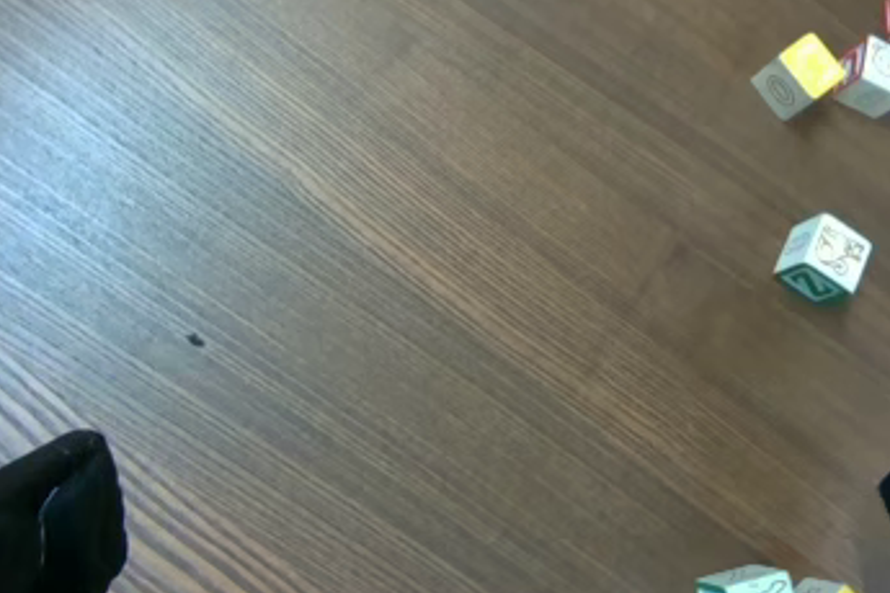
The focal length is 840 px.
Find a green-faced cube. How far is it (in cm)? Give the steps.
Position in the image: (829, 251)
Edges: (805, 297), (842, 223)
Size in the image = sqrt((842 - 805)^2 + (297 - 223)^2) = 83 px
True size: about 4.1 cm
Distance from the camera = focal length * true size / size in the image = 840 * 4.1 / 83 = 41.5 cm
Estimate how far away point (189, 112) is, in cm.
37.2
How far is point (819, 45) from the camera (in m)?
0.447
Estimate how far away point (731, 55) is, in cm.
46.8
